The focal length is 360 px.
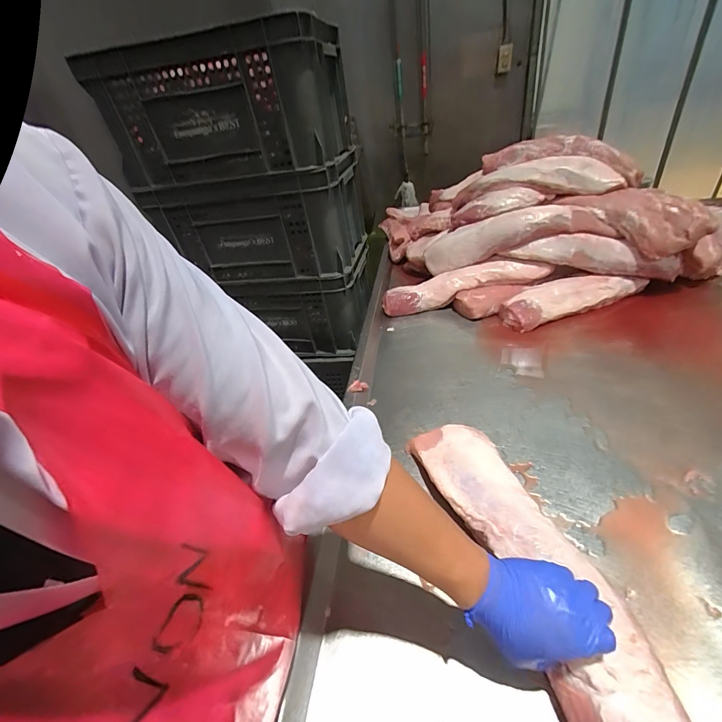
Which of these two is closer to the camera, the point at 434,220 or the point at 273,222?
the point at 273,222

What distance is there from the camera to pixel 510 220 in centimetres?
99.5

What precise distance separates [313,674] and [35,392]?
1.441 feet

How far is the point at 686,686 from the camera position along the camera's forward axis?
36.0cm

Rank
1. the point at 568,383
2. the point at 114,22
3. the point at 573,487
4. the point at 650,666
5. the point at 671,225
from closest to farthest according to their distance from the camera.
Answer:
1. the point at 650,666
2. the point at 573,487
3. the point at 568,383
4. the point at 671,225
5. the point at 114,22

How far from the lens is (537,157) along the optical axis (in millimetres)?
1059

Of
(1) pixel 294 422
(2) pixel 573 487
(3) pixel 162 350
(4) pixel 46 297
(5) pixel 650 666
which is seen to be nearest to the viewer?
(4) pixel 46 297

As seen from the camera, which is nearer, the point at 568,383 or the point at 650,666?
the point at 650,666

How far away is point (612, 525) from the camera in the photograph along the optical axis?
0.503m

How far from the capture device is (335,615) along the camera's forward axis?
45.9cm

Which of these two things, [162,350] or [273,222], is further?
[273,222]

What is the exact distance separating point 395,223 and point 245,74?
33.30 inches

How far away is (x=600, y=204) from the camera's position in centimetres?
99.4

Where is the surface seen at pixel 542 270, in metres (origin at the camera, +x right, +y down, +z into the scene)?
(0.519, -0.255, 1.015)

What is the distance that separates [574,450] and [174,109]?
102.4cm

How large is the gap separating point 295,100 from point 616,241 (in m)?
0.879

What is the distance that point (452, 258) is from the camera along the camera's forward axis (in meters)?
1.057

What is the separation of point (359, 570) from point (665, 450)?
0.547m

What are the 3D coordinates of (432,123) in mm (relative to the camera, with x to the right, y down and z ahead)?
(422, -1389, 2139)

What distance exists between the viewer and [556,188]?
102.9cm

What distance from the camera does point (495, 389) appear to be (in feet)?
2.519

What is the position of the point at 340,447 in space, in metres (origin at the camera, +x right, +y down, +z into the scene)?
(-0.018, 0.074, 0.302)

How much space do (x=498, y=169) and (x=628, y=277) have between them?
1.620ft
